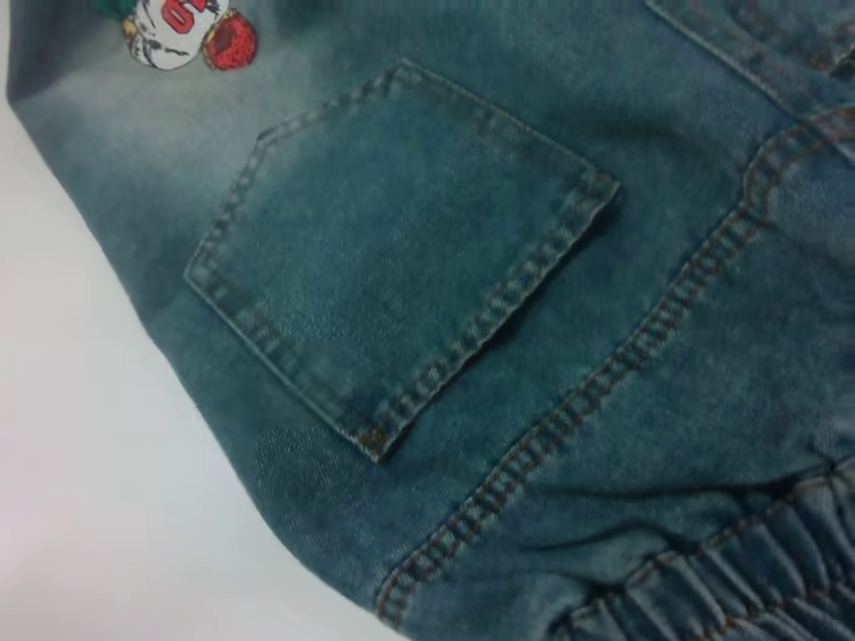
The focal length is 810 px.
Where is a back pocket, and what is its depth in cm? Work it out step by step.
Location: (393, 219)
Endpoints: (263, 362), (491, 107)
Size in the image = √((491 - 263)² + (362 - 107)²) = 342 px
Real size ≈ 12.2 cm
Distance from the camera = focal length · real size / size in the image = 810 · 12.2 / 342 = 28.9 cm
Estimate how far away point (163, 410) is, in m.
0.295
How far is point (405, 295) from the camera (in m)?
0.277
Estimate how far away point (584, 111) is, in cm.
27.2
